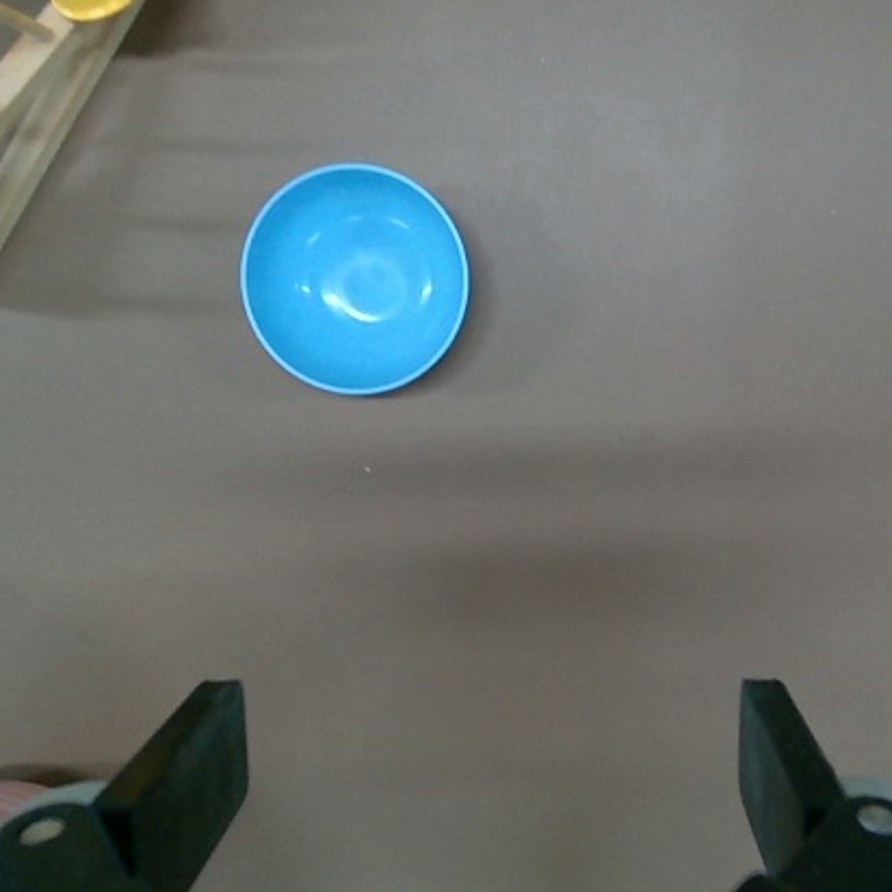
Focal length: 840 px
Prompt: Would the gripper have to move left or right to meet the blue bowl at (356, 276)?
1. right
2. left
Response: 2

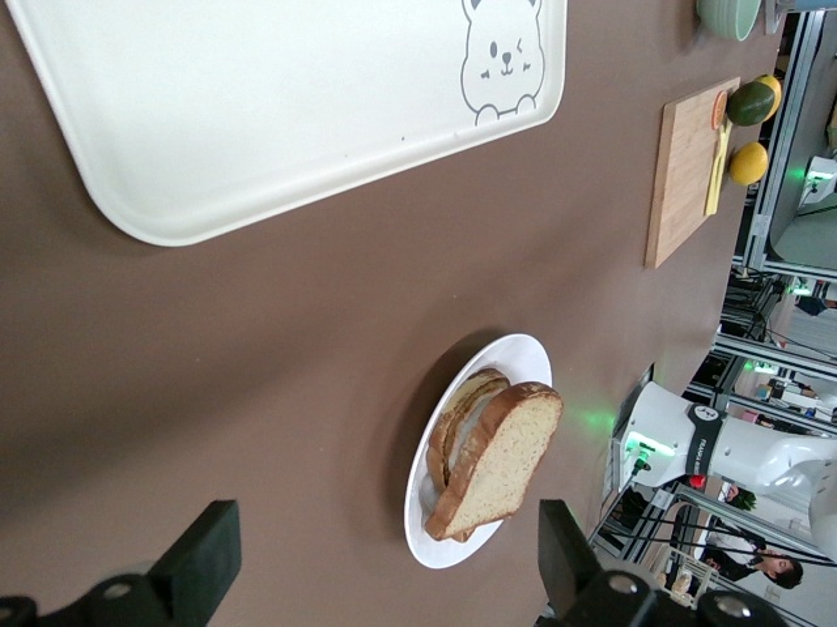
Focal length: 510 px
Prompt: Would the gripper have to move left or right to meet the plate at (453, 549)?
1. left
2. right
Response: 2

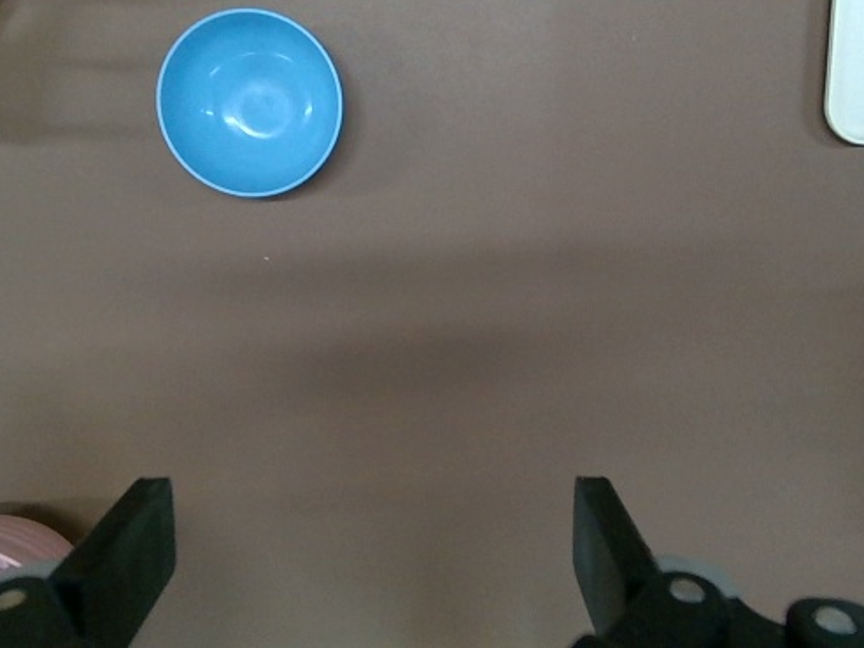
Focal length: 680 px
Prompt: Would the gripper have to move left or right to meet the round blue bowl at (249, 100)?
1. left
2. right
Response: 1

